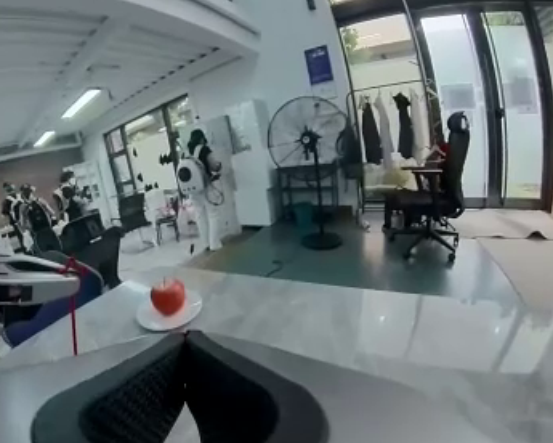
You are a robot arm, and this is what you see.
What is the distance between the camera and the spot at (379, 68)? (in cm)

~284.1 centimetres.

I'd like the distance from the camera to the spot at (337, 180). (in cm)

~328.0 centimetres.

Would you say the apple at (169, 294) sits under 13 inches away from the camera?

Nope.

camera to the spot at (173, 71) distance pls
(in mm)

~3321 millimetres.

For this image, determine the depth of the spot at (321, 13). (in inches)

~102.8 inches.

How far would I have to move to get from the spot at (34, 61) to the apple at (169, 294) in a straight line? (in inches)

~122.8 inches.

